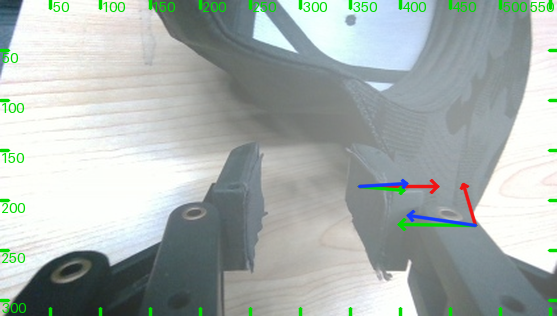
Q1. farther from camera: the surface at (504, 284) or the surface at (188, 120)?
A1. the surface at (188, 120)

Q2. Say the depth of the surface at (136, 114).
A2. 16.3 centimetres

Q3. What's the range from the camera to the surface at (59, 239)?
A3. 12.1 centimetres

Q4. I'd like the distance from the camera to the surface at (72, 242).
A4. 12.2 centimetres

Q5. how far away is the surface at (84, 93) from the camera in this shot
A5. 16.4 centimetres

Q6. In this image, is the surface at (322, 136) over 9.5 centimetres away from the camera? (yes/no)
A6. yes

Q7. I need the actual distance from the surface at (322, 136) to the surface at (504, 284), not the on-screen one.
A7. 13.1 centimetres

